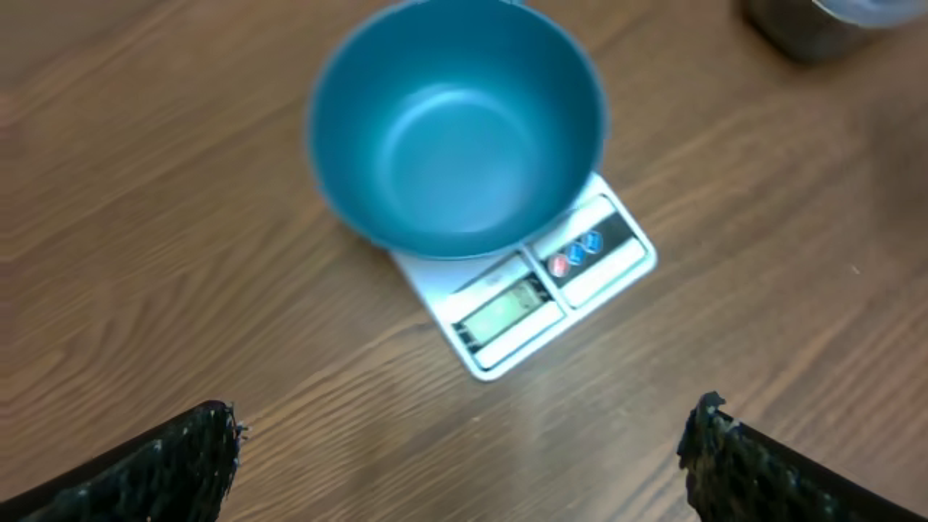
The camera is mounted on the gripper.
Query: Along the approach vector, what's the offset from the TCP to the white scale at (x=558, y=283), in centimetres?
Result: about 21.1 centimetres
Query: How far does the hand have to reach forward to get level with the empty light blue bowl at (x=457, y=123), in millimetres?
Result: about 271 millimetres
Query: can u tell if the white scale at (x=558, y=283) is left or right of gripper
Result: right
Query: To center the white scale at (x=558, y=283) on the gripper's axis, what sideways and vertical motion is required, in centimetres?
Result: right: 6.4 centimetres / down: 8.2 centimetres
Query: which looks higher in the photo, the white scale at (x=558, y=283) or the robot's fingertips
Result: the white scale at (x=558, y=283)
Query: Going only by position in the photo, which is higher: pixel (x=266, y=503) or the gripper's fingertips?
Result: the gripper's fingertips
